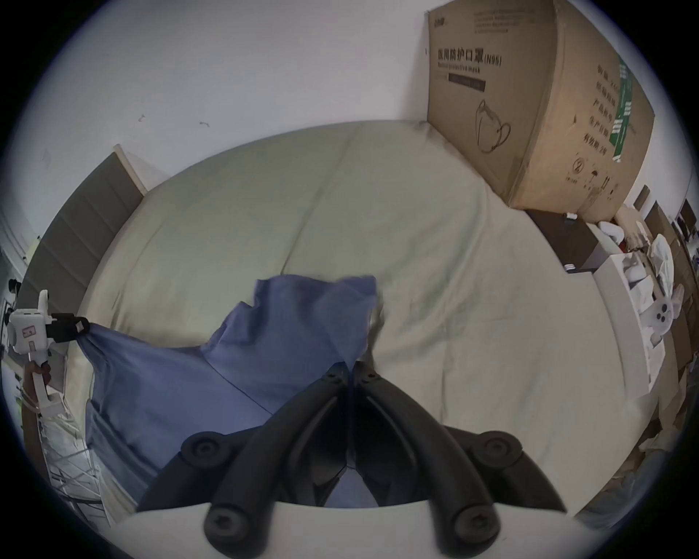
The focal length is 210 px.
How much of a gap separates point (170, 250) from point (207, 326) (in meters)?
0.267

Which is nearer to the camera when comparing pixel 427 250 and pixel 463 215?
pixel 427 250

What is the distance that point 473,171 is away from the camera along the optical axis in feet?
1.292

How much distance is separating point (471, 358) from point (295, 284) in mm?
217

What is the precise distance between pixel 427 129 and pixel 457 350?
729mm

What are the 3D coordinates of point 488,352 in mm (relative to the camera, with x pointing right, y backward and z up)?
(157, -191, -82)

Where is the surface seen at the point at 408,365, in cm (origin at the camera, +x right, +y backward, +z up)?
(6.1, -19.7, -8.8)

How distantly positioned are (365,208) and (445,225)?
0.439 ft

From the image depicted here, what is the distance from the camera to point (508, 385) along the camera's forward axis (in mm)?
166

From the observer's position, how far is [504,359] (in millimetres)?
182

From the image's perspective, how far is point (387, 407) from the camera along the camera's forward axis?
6.5cm

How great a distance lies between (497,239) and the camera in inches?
10.82

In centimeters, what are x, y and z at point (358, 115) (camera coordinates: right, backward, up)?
(3.4, -65.2, 65.2)

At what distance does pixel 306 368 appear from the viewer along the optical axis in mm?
184

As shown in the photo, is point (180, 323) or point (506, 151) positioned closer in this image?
point (180, 323)

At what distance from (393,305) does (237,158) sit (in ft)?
2.394

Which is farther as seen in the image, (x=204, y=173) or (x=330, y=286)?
(x=204, y=173)

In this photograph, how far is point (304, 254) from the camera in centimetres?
29.1

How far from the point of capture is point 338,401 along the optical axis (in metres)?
0.076

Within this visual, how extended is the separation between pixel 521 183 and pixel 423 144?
310 mm

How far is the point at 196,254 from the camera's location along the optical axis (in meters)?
0.327

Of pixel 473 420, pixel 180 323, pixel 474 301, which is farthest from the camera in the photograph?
pixel 180 323

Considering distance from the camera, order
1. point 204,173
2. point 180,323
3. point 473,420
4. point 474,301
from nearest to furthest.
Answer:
1. point 473,420
2. point 474,301
3. point 180,323
4. point 204,173
